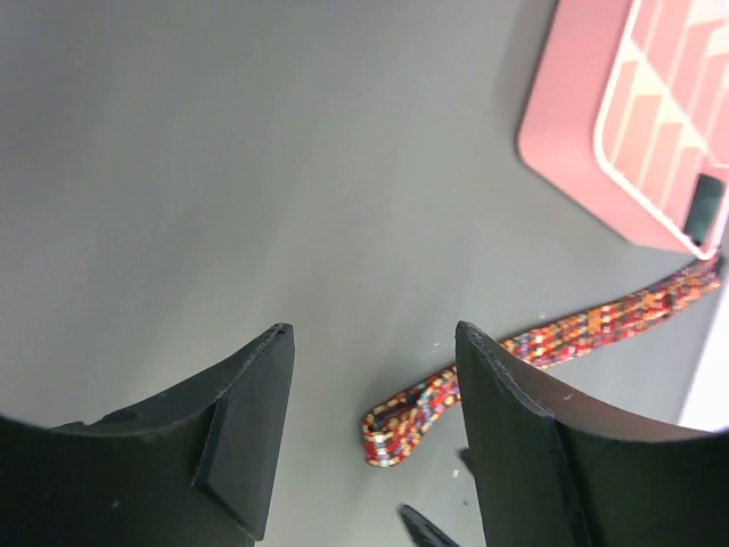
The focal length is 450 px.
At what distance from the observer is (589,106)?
0.345 meters

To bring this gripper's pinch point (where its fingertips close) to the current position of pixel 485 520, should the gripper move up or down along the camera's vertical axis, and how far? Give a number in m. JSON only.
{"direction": "down", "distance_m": 0.041}

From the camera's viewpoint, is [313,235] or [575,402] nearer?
[575,402]

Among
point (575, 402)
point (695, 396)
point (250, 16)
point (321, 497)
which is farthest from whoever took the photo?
point (695, 396)

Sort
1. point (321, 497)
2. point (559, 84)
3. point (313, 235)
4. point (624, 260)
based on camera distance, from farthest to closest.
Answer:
1. point (624, 260)
2. point (559, 84)
3. point (321, 497)
4. point (313, 235)

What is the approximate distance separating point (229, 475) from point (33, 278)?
195mm

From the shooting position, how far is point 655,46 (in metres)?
0.475

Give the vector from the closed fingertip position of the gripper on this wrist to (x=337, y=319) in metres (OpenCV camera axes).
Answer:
(-0.025, 0.014, 0.174)

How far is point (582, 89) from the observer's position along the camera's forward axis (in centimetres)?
35.4

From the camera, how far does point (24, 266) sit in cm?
21.4

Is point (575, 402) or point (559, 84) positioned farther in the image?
point (559, 84)

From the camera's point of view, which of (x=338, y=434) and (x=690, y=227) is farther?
(x=690, y=227)

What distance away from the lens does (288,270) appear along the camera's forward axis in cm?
29.5

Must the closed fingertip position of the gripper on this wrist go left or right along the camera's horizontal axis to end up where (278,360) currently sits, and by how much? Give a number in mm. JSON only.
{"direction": "left", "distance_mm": 27}

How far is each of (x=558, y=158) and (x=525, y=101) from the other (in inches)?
2.58

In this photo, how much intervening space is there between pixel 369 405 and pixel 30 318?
0.231 m

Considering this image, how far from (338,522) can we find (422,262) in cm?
21.9

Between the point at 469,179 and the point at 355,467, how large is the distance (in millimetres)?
256

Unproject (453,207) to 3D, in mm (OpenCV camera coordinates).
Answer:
(70, -56, 373)

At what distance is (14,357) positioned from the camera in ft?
0.712

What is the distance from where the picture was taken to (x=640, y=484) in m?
0.050

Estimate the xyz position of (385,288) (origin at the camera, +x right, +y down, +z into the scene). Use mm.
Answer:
(12, 11, 345)

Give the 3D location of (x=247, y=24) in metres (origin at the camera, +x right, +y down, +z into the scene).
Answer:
(-0.071, -0.144, 0.255)

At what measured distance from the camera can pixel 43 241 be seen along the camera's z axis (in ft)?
0.710

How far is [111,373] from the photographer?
0.243 m

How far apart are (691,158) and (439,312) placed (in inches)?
14.20

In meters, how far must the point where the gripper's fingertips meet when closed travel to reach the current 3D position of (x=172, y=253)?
0.156
